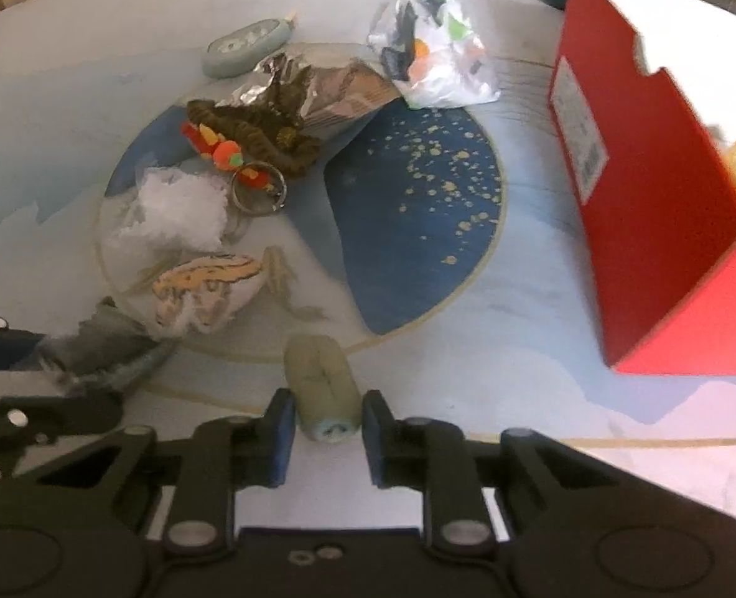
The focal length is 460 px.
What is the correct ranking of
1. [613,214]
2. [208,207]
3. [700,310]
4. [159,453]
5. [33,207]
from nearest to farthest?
1. [159,453]
2. [700,310]
3. [613,214]
4. [208,207]
5. [33,207]

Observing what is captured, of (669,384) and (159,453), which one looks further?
(669,384)

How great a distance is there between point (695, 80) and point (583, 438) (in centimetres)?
27.6

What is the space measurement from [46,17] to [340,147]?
57.9cm

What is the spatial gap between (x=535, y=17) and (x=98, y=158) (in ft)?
1.358

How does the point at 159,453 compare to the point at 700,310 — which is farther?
the point at 700,310

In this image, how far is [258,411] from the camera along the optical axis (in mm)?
192

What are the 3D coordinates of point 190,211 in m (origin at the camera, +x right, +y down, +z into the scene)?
(-0.093, -0.046, 0.229)

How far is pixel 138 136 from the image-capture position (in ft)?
0.947

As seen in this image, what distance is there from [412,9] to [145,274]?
9.69 inches

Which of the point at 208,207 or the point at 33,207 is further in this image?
the point at 33,207

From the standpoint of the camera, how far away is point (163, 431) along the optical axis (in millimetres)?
186

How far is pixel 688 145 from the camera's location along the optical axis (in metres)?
0.133

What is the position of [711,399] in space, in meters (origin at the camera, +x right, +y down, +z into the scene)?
(0.180, 0.052, 0.188)

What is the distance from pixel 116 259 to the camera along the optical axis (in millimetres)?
234

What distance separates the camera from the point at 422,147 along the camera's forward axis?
27.2 cm

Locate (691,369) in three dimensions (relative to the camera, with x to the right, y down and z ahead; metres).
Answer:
(0.160, 0.035, 0.186)

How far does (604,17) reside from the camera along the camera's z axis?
0.617 feet

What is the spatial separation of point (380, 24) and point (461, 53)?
0.096 metres

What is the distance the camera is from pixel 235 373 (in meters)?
0.201

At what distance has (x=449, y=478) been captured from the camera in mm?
73

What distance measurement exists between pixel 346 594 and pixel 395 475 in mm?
49

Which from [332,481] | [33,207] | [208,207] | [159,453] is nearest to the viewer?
[159,453]
